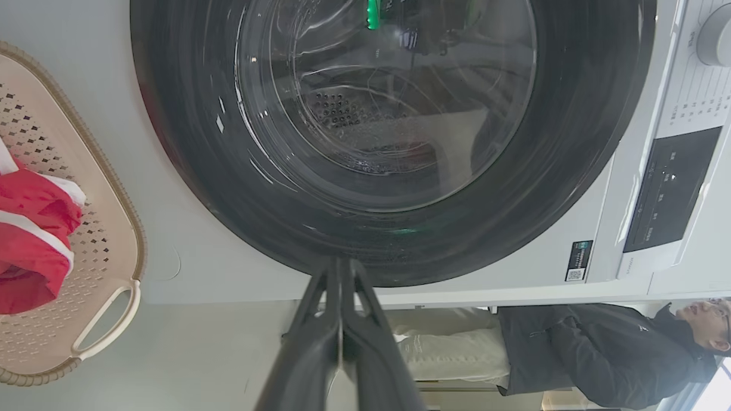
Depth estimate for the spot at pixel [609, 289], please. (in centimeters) 46.9 cm, roughly.
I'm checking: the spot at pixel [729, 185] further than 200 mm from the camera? Yes.
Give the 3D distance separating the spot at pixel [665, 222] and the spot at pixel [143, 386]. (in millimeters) About 785 mm.
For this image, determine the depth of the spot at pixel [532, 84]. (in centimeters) Maybe 36.6 cm.
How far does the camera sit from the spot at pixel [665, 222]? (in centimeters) The spot at pixel [665, 222] sits about 42.4 cm away.
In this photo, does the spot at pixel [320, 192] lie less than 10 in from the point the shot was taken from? No.
